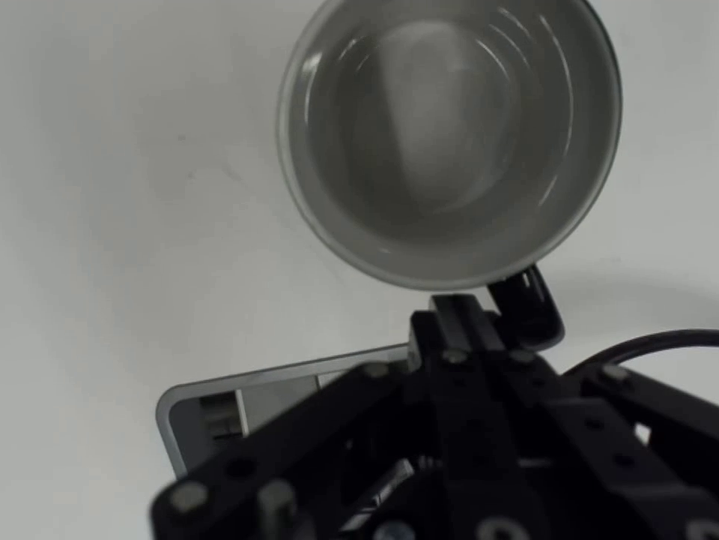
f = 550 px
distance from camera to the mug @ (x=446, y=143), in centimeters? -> 22.1 centimeters or so.
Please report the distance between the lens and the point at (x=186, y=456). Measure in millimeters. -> Estimated at 282 millimeters.
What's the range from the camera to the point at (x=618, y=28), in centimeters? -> Estimated at 20.9 centimeters.
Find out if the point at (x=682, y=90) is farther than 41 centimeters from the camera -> no
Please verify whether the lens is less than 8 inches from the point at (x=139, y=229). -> no
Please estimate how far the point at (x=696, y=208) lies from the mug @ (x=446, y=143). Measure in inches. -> It comes to 4.2 inches.
